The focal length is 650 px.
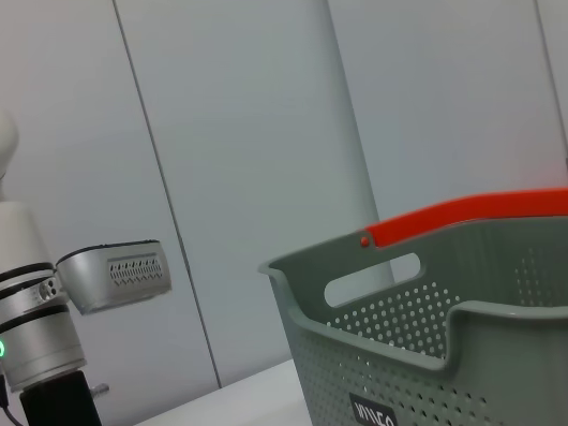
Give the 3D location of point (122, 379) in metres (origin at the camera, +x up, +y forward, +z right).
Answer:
(-0.219, 0.855, -0.213)

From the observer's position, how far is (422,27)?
0.735 meters

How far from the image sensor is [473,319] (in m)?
0.309

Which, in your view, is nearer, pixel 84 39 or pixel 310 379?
pixel 310 379

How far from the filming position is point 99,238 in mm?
837

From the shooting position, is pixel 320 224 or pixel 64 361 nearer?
pixel 64 361

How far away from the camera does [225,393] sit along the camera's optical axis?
2.826 feet

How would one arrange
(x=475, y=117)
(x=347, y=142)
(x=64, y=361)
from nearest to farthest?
(x=64, y=361)
(x=475, y=117)
(x=347, y=142)

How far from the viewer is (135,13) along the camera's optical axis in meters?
0.850

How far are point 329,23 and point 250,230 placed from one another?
32.3 cm

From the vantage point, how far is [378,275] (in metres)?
0.999

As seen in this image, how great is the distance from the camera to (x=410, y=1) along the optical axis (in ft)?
2.443

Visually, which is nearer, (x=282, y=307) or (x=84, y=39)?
(x=282, y=307)

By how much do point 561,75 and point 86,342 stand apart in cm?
62.9

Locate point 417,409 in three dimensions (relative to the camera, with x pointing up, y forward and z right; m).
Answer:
(-0.114, 0.382, 0.077)

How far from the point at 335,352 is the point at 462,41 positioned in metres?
0.384

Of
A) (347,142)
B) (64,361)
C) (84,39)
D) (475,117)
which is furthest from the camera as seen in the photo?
(347,142)

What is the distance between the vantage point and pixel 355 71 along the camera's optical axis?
903 mm

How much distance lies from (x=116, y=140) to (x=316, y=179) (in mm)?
292

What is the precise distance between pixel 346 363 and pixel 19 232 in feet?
0.951

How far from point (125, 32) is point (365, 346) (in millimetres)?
602

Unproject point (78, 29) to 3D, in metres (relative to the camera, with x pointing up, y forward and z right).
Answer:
(0.232, 0.823, -0.260)

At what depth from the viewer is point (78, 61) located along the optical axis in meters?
0.823
